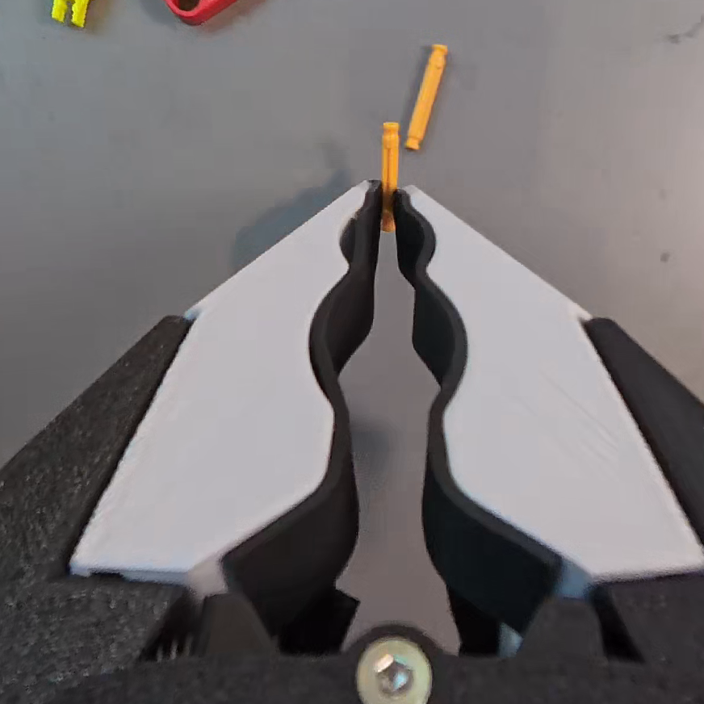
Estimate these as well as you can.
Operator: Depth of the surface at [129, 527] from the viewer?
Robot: roughly 7.2 centimetres
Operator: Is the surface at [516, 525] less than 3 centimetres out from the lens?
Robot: no
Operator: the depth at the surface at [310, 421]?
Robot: roughly 8.2 centimetres
